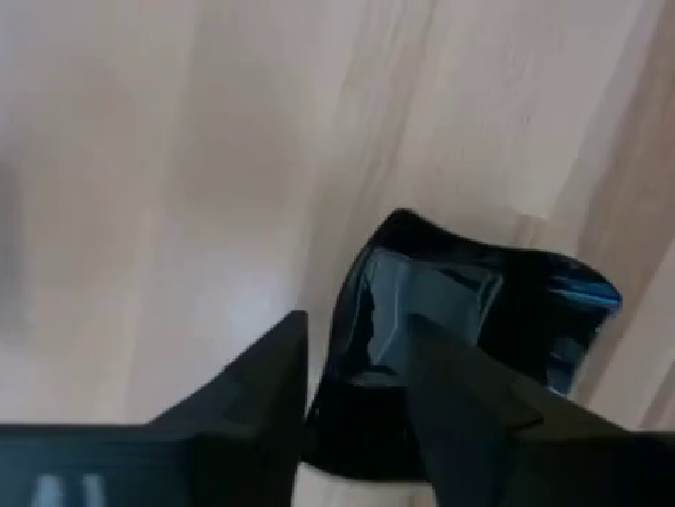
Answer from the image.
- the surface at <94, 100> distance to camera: 14cm
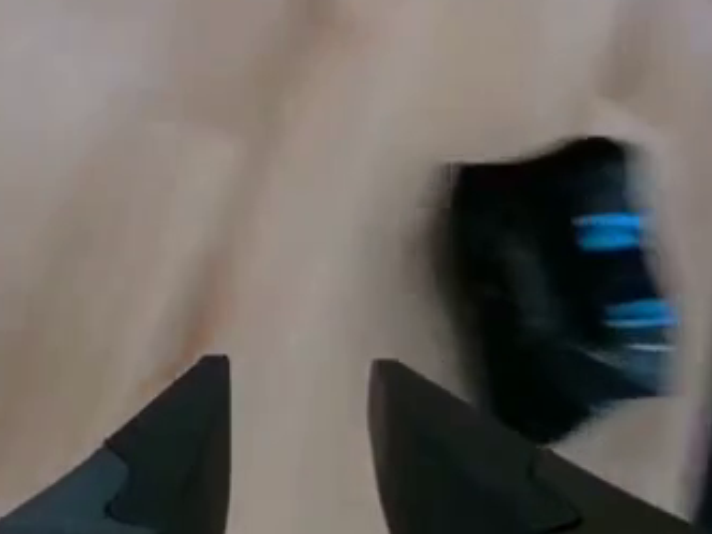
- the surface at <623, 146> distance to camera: 24cm
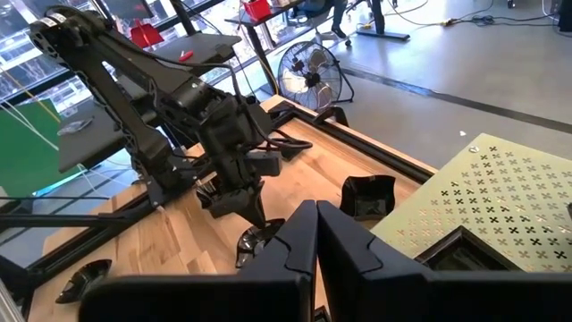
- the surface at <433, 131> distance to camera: 187cm
